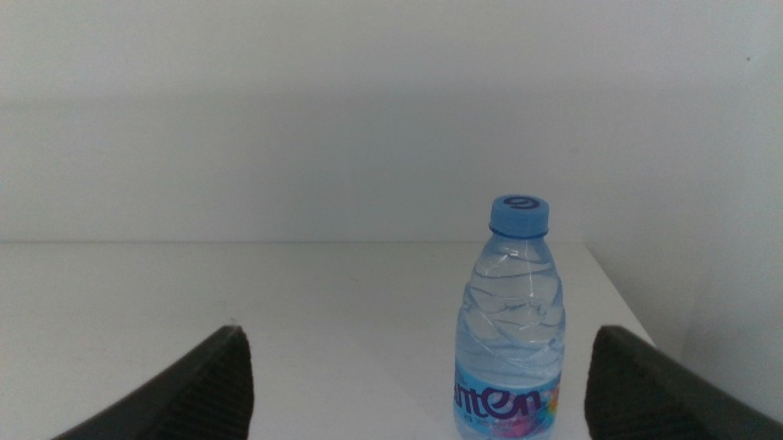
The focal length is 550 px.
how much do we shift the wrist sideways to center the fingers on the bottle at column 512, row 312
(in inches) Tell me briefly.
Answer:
Taken left-right from the claw, the bottle at column 512, row 312 is located 2.4 in right.
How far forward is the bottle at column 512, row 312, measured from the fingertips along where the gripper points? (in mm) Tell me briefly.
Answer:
The approach-axis offset between the TCP and the bottle at column 512, row 312 is 168 mm.
